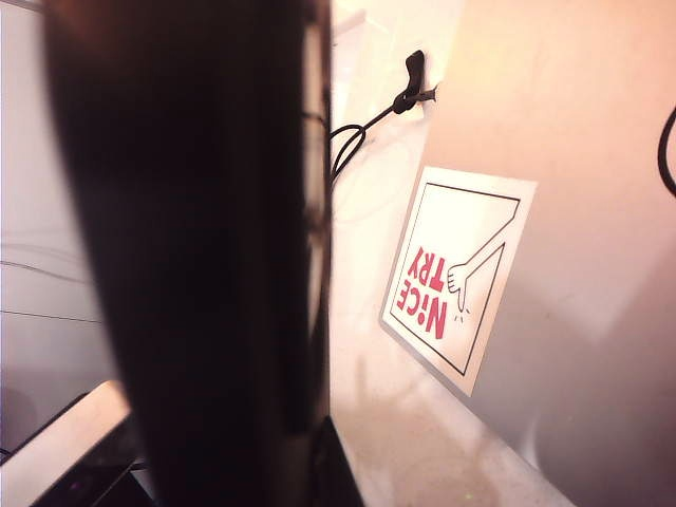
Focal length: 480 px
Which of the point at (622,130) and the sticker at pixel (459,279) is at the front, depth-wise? The nearer one is the point at (622,130).
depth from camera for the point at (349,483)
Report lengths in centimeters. Close to 7.9 cm.
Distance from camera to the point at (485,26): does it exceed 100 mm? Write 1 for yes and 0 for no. 1
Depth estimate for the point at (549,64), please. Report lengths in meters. Roughly 0.190 m.
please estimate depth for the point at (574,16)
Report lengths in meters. It's about 0.183 m away.
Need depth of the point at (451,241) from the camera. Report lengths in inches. That's 9.1 in.
